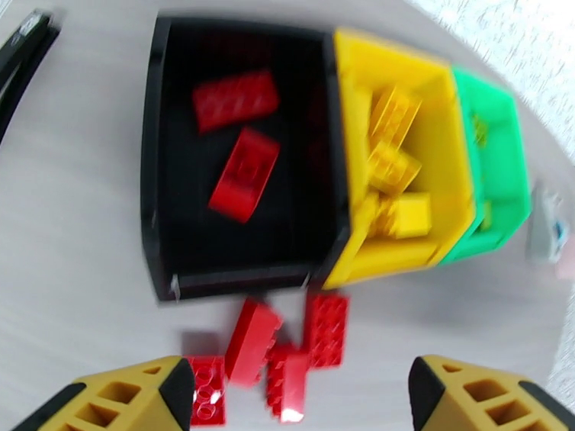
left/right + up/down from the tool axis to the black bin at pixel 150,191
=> 0.07 m left, 0.03 m up
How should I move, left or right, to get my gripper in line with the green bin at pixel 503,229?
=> Right
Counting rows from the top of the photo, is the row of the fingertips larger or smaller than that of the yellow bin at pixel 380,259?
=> Larger
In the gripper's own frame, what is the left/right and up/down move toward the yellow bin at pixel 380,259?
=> 0.07 m right, 0.05 m down
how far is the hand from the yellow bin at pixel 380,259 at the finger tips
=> 0.16 m
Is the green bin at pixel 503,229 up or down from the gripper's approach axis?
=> Down
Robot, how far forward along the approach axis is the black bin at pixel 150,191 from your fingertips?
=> 0.09 m
